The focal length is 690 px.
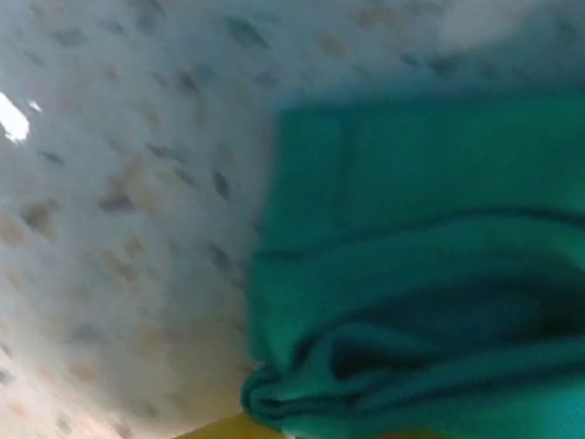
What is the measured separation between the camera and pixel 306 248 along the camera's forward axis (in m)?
0.080

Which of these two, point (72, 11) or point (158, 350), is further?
point (158, 350)

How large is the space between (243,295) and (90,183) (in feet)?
0.076

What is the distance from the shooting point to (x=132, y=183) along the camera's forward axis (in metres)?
0.077

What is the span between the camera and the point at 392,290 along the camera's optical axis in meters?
0.082

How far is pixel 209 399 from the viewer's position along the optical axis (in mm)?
94

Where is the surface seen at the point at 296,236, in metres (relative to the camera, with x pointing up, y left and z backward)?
(-0.002, 0.000, -0.080)

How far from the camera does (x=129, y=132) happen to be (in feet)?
0.242

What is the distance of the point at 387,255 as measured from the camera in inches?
3.13

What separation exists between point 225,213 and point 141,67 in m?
0.019

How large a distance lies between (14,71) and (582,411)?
7.8 centimetres

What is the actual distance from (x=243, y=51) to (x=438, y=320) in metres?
0.040

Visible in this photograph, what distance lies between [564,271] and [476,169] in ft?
0.055

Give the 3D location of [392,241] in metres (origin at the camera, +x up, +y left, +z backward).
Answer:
(-0.002, -0.012, -0.079)

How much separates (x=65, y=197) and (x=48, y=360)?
0.080 feet

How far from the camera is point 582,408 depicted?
0.284 ft

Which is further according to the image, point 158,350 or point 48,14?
point 158,350

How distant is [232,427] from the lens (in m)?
0.083

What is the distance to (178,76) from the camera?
0.071 metres

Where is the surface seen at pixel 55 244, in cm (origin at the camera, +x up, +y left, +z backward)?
(-0.3, 2.8, -8.1)
